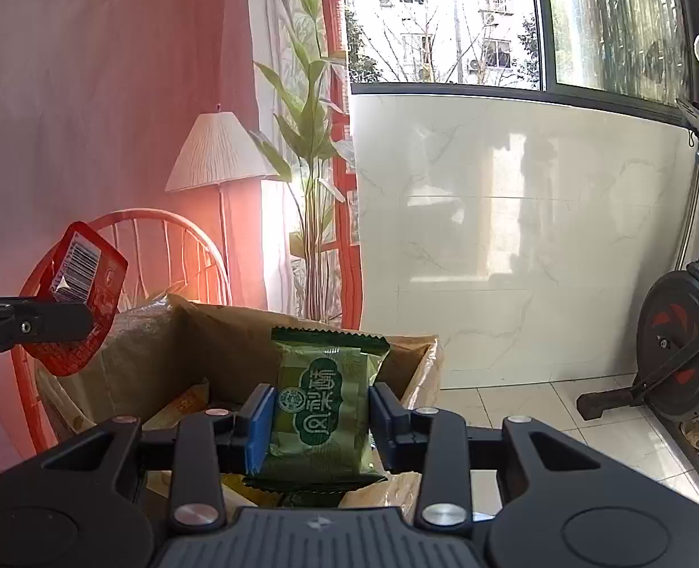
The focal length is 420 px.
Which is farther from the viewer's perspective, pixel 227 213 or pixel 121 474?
pixel 227 213

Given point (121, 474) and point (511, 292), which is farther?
point (511, 292)

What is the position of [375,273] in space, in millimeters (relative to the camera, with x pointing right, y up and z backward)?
(79, 32, -1308)

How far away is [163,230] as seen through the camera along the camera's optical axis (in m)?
0.579

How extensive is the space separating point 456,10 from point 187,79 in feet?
3.359

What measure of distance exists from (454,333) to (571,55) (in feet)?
3.509

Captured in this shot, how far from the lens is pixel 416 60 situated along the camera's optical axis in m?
1.204

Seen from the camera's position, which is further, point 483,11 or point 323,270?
point 483,11

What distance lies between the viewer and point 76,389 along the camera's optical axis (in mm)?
314

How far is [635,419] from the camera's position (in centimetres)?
117.5

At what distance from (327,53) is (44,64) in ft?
2.227

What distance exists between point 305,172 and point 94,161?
51.0 cm

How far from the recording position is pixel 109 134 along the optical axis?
0.463 metres

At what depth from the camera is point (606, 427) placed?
46.21 inches

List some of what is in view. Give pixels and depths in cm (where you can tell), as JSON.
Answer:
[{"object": "red packet", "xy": [82, 284], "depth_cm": 17.4}, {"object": "green snack packet", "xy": [323, 397], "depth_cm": 13.3}, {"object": "box", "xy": [187, 403]}, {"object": "tiled floor", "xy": [550, 408], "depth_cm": 130.5}]

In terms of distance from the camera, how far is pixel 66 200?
42.6 centimetres

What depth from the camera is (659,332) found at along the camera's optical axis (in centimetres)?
111.7

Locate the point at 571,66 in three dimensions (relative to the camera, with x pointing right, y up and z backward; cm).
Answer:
(78.4, 75.1, -118.1)
